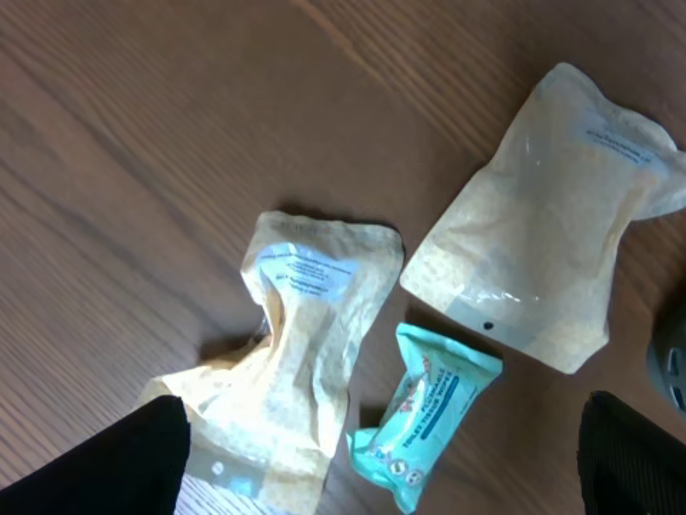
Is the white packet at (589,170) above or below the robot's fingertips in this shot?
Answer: The white packet at (589,170) appears above the robot's fingertips in the shot.
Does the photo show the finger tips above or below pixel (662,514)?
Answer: The finger tips appear above pixel (662,514) in the photo.
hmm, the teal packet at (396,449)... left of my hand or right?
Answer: The teal packet at (396,449)? right.
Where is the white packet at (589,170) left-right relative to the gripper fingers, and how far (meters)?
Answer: 0.165 meters to the right.
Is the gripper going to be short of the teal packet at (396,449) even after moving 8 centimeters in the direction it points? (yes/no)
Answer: yes
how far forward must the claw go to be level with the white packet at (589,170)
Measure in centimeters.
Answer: Close to 25.1 centimeters.
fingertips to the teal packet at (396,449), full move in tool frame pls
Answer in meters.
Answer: Go 0.028 meters to the right, 0.190 meters down and 0.160 meters forward.
